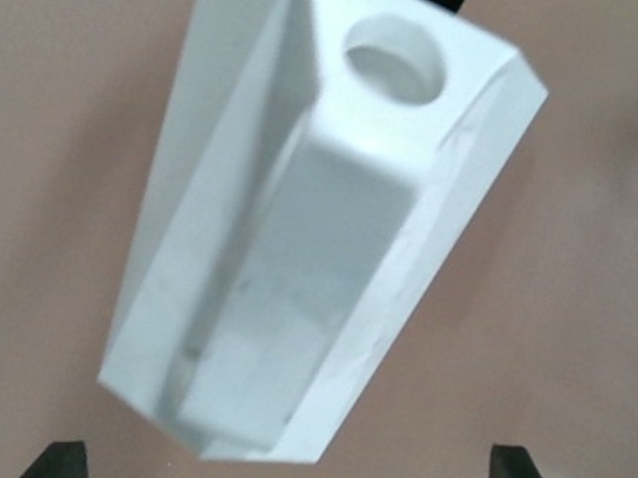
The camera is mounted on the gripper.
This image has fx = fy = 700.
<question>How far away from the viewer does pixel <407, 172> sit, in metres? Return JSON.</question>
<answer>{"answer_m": 0.164}</answer>
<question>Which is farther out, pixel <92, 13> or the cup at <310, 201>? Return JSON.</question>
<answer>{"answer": "pixel <92, 13>"}</answer>
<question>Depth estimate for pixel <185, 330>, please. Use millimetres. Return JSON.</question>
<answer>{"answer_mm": 191}</answer>
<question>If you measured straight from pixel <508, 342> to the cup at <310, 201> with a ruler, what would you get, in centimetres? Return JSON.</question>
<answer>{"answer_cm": 53.0}</answer>
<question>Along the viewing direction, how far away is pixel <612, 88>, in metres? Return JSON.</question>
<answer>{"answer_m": 0.680}</answer>
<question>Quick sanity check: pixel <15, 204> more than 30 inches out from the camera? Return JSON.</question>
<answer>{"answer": false}</answer>
